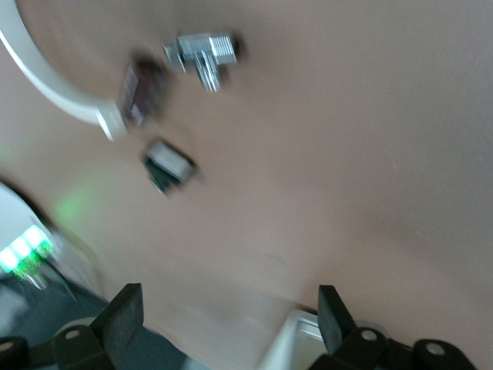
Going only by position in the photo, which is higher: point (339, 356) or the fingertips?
the fingertips
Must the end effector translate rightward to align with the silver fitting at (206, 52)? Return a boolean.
false
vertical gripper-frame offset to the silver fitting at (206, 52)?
up by 161 mm
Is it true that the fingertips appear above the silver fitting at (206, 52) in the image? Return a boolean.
false
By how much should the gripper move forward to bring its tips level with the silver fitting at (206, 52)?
78 mm
